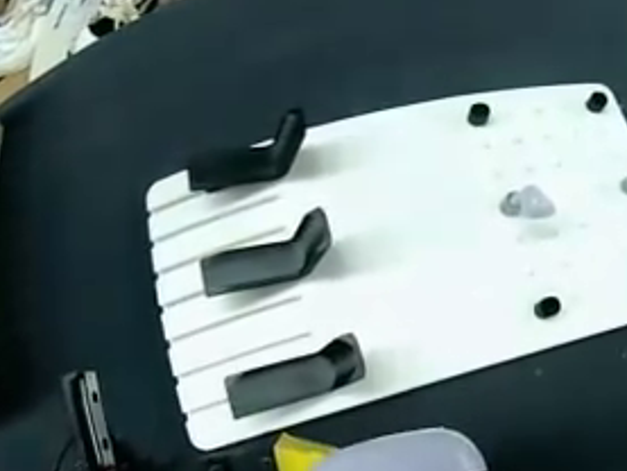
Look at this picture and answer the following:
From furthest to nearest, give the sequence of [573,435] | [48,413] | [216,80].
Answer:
[216,80], [48,413], [573,435]

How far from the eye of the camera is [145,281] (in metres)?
0.28

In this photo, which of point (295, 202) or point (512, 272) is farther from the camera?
point (295, 202)

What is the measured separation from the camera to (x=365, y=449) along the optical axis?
0.10 metres

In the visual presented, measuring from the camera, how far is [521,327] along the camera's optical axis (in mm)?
225

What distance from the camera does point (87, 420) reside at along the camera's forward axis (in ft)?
0.44

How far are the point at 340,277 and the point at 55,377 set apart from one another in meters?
0.20

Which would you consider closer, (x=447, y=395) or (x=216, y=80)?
(x=447, y=395)

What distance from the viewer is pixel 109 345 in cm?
26.9

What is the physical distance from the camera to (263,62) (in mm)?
319

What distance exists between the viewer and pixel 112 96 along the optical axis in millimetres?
337

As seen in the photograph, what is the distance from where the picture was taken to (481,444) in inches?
8.50

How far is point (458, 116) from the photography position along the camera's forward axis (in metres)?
0.27

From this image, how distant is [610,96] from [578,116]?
34 mm

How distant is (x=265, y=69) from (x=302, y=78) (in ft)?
0.09

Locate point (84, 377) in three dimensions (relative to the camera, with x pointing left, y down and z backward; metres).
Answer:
(0.077, 0.038, -0.139)

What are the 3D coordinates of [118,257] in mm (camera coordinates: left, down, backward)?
(124, 5, -287)

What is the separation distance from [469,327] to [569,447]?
8.7 centimetres

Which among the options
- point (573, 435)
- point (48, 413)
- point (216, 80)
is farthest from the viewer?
point (216, 80)

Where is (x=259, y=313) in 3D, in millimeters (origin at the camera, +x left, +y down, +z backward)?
(29, 40, -250)

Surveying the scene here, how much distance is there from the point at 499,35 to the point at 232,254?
0.23 metres

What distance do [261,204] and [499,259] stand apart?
13.3 cm

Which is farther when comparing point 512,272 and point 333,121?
point 333,121
